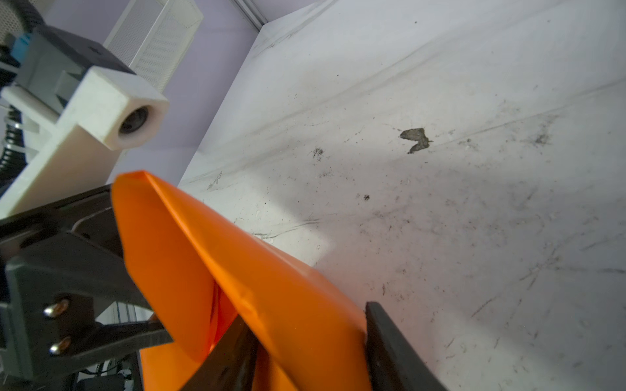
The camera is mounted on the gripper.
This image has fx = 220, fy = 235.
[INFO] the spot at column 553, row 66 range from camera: 18 centimeters
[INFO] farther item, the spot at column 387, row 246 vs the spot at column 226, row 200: The spot at column 226, row 200
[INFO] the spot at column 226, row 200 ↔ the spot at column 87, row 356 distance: 29 centimeters
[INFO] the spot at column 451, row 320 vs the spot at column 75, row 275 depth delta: 7 centimeters
